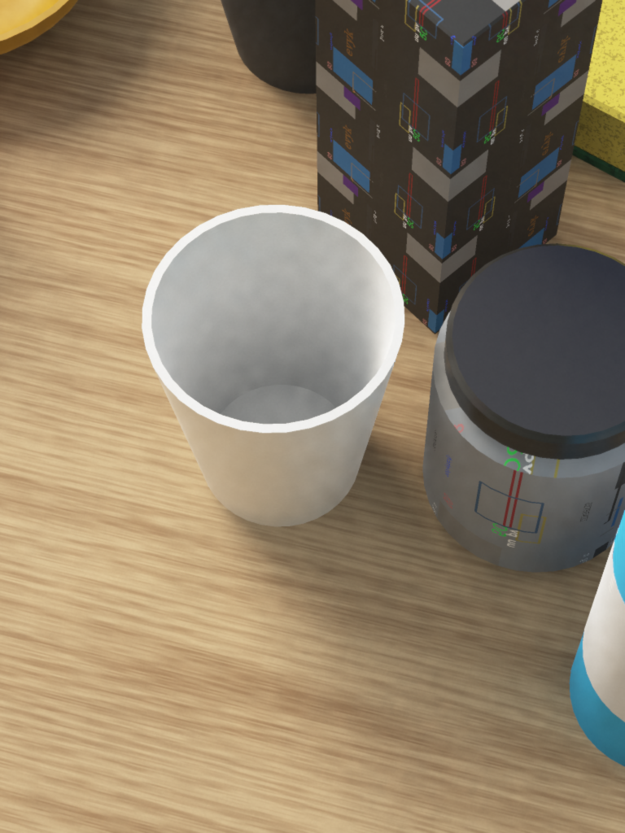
How far does the jar at pixel [531, 409] lie from the point of view of this shot, in centimeters?
59.9 centimetres from the camera.
Estimate how far from the lens the cup at pixel [275, 355] is. (in centimeters)
Around 70.2 centimetres.
Please determine whether the spot at [544, 451] is closer to the camera than the spot at [138, 276]. Yes or no?
Yes.
How far from the jar at pixel [531, 409] is the spot at [75, 308], in centimeters?
About 21.7 centimetres.
